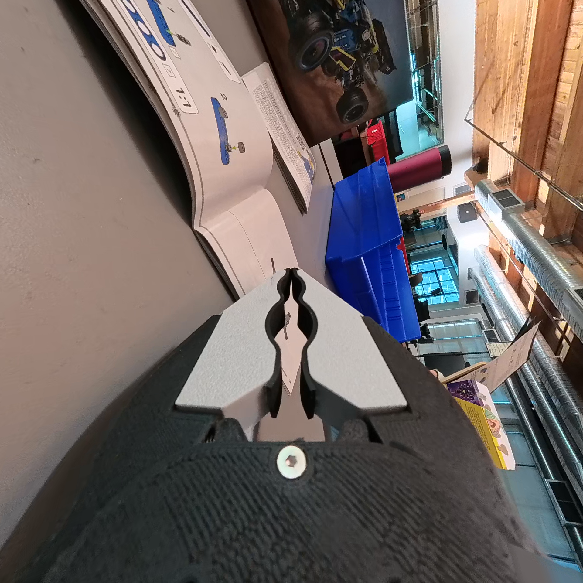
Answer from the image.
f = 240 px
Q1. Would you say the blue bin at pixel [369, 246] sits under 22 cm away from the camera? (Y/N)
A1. N.

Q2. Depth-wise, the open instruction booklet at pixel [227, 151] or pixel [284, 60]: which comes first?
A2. Pretty sure it's the open instruction booklet at pixel [227, 151].

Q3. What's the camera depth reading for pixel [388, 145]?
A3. Maybe 238.8 cm.

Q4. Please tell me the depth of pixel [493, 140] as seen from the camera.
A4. Its depth is about 483.4 cm.

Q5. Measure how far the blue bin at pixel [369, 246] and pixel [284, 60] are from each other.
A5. 23.5 cm or so.

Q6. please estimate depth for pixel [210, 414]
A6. It's about 6.3 cm away.

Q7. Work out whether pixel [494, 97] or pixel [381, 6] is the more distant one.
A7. Pixel [494, 97], by depth.

